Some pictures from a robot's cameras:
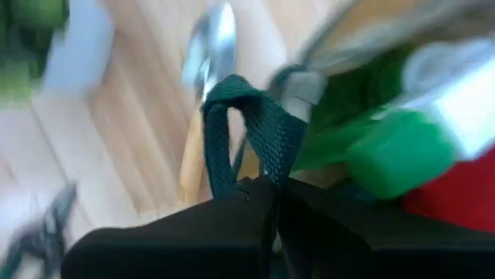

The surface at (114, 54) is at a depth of 22.0 cm.
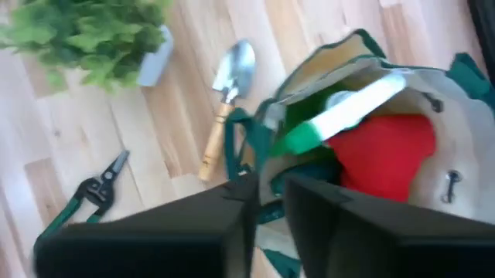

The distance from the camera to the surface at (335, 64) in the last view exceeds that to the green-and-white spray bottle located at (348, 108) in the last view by 4.3 cm.
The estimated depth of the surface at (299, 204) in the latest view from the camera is 8.1 cm.
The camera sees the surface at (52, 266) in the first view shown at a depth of 23.5 cm.
